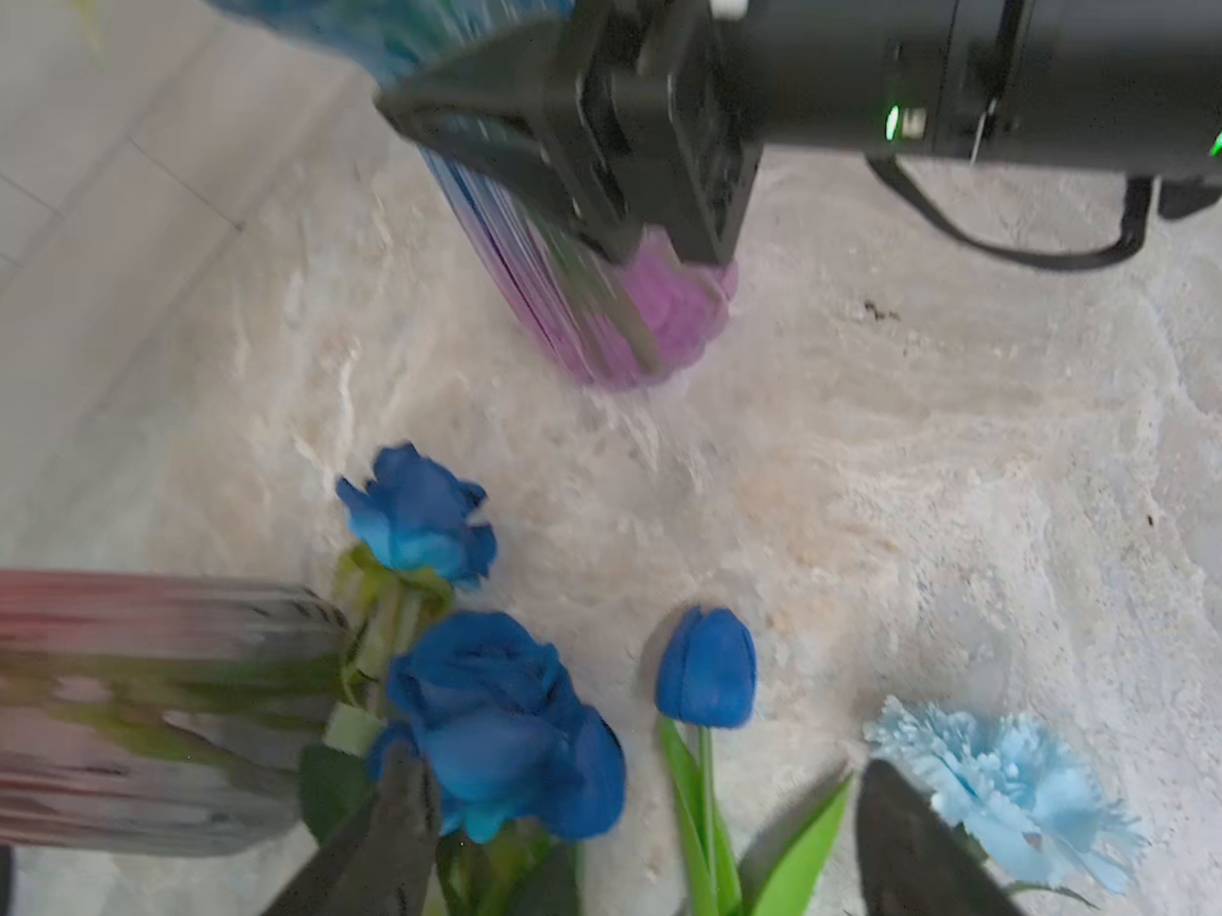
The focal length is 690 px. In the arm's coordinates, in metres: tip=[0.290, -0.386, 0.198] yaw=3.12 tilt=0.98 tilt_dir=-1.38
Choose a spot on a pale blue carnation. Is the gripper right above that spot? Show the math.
Pale blue carnation: pixel (1012, 784)
Going straight down, the gripper lands at: (800, 765)
Offset right in the picture ≈ 0.063 m
Offset up in the picture ≈ -0.005 m
Picture right, in the arm's axes = (cos(yaw), sin(yaw)) = (cos(3.12), sin(3.12)) = (-1.000, 0.022)
Picture up, in the arm's axes = (-sin(yaw), cos(yaw)) = (-0.022, -1.000)
Move = offset right · picture right + offset up · picture up = 0.063 · (-1.000, 0.022) + (-0.005) · (-0.022, -1.000) = (-0.063, 0.006) m
New position = tip + move = (0.290, -0.386) + (-0.063, 0.006) = (0.227, -0.380) m
Distance to move = √((-0.063)² + 0.006²) = 0.063 m
Lined up (within 0.02 m)? 0.063 ≥ 0.02, so no
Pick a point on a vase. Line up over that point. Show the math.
Vase: pixel (93, 711)
Going straight down, the gripper lands at: (800, 765)
Offset right in the picture ≈ -0.213 m
Offset up in the picture ≈ 0.015 m
Picture right, in the arm's axes = (cos(yaw), sin(yaw)) = (cos(3.12), sin(3.12)) = (-1.000, 0.022)
Picture up, in the arm's axes = (-sin(yaw), cos(yaw)) = (-0.022, -1.000)
Move = offset right · picture right + offset up · picture up = -0.213 · (-1.000, 0.022) + 0.015 · (-0.022, -1.000) = (0.213, -0.020) m
New position = tip + move = (0.290, -0.386) + (0.213, -0.020) = (0.503, -0.406) m
Distance to move = √(0.213² + (-0.020)²) = 0.214 m
Lined up before moving (within 0.02 m)? 0.214 ≥ 0.02, so no
